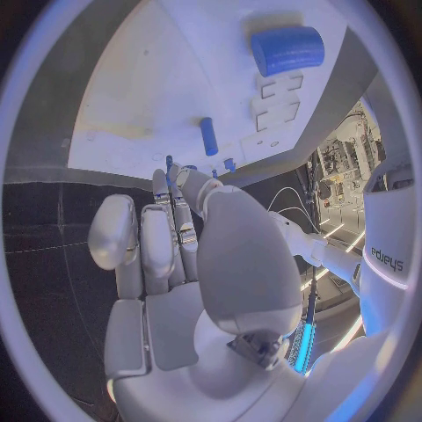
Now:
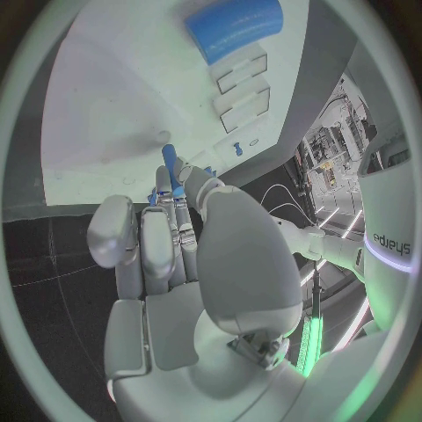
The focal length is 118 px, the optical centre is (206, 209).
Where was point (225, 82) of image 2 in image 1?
[267, 90]
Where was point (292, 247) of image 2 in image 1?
[295, 250]
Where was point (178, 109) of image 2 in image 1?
[223, 102]
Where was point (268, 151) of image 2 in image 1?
[284, 154]
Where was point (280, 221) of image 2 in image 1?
[287, 222]
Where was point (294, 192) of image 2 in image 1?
[302, 198]
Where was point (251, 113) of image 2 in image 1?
[280, 119]
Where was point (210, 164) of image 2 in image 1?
[233, 156]
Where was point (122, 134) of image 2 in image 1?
[170, 111]
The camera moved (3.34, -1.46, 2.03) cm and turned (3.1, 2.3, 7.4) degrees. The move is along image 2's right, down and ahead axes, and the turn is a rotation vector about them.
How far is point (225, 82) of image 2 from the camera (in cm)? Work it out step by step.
Match in image 1: (267, 90)
Lens distortion: too large to triangulate
Estimated depth: about 8.7 cm
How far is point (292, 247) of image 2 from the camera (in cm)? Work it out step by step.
Match in image 1: (295, 250)
Lens distortion: too large to triangulate
Estimated depth: about 34.0 cm
